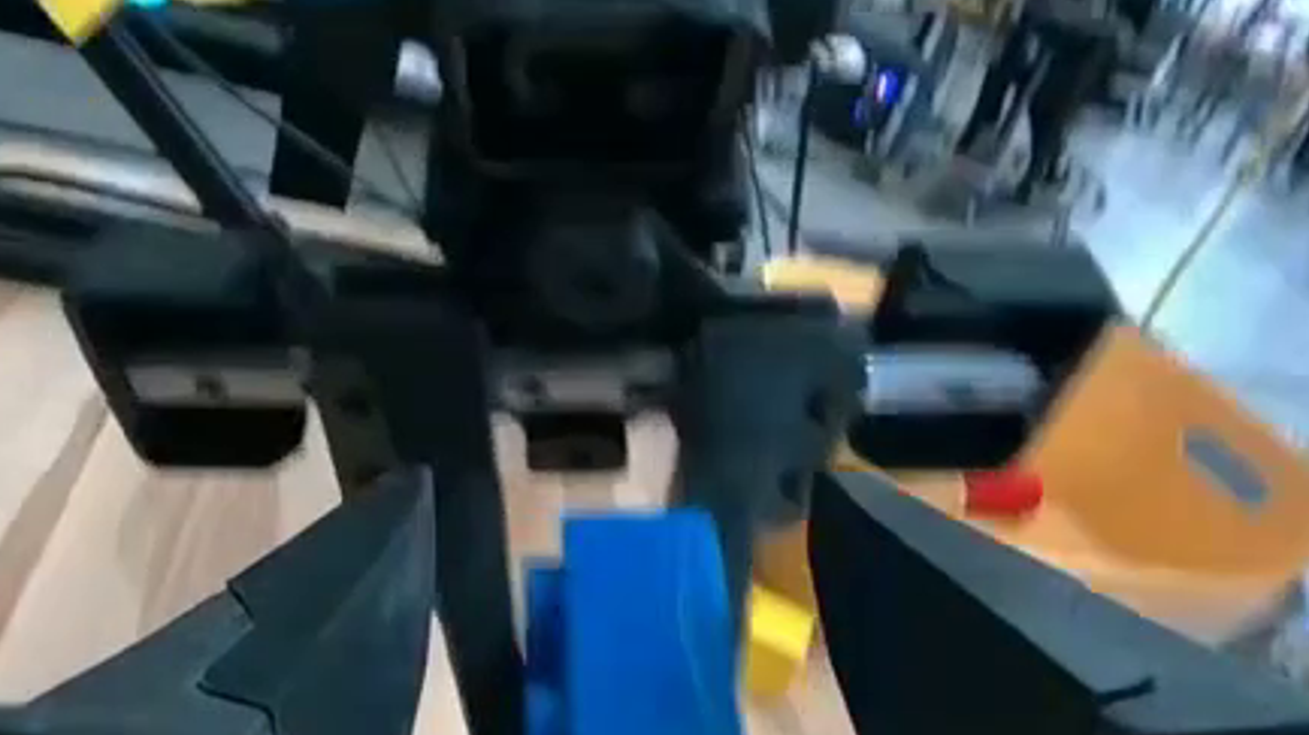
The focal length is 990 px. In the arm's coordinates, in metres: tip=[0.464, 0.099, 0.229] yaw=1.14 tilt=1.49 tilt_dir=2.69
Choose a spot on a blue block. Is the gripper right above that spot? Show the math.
Blue block: at (633, 657)
Going straight down, the gripper lands at: (550, 713)
Error right in the picture ≈ 0.009 m
Error up in the picture ≈ 0.005 m
Picture right, in the arm's axes = (cos(yaw), sin(yaw)) = (cos(1.14), sin(1.14)) = (0.418, 0.909)
Picture up, in the arm's axes = (-sin(yaw), cos(yaw)) = (-0.909, 0.418)
Move = error right * picture right + error up * picture up = 0.009 * (0.418, 0.909) + 0.005 * (-0.909, 0.418) = (-0.001, 0.010) m
New position = tip + move = (0.464, 0.099) + (-0.001, 0.010) = (0.463, 0.109) m
Distance to move = sqrt((-0.001)^2 + 0.010^2) = 0.010 m
Lined up (within 0.02 m)? 0.010 < 0.02, so yes
